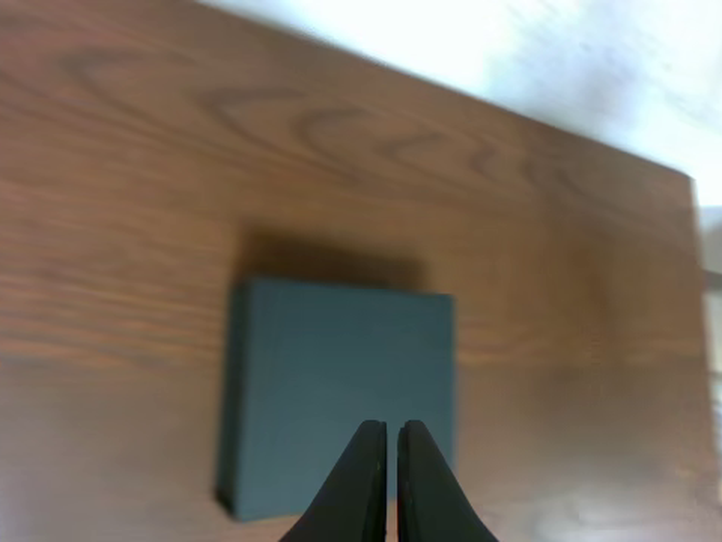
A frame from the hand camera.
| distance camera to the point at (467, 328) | 592 mm |
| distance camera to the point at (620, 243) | 768 mm |
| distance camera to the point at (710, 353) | 844 mm |
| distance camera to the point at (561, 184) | 718 mm |
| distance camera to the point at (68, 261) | 407 mm |
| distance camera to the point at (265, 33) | 521 mm |
